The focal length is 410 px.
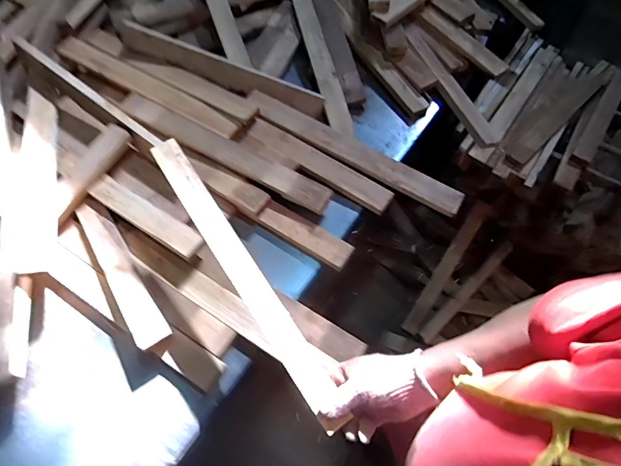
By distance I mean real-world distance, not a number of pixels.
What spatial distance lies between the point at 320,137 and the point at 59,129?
55.8 centimetres

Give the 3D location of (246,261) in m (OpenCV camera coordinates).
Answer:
(-0.093, 0.042, 0.588)

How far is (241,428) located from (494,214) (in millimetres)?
1108

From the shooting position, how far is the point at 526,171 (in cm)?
107.6

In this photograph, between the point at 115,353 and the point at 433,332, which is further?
the point at 433,332

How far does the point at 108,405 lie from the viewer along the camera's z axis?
647mm

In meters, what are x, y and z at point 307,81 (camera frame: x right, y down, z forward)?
(-0.007, -0.386, 1.036)

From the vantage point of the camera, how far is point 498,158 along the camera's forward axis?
42.66 inches

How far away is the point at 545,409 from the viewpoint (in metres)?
0.23

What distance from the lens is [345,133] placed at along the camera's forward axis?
2.970ft

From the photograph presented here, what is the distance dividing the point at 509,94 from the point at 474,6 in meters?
0.27

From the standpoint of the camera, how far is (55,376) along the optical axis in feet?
2.21

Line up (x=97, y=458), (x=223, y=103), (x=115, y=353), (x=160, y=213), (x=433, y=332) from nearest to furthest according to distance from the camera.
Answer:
(x=97, y=458) < (x=115, y=353) < (x=160, y=213) < (x=223, y=103) < (x=433, y=332)

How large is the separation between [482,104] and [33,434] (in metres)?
1.23

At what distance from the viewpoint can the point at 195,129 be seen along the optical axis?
0.87m

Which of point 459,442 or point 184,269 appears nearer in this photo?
point 459,442

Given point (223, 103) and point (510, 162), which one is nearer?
point (223, 103)

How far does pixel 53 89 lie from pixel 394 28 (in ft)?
2.69

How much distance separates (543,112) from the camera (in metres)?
1.18

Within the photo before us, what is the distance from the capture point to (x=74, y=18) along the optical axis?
1130 millimetres

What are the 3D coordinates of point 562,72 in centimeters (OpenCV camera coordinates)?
(78.8, -50.2, 127.4)

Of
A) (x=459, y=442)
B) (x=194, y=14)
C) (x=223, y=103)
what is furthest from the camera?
(x=194, y=14)

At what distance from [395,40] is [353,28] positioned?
12.9 cm
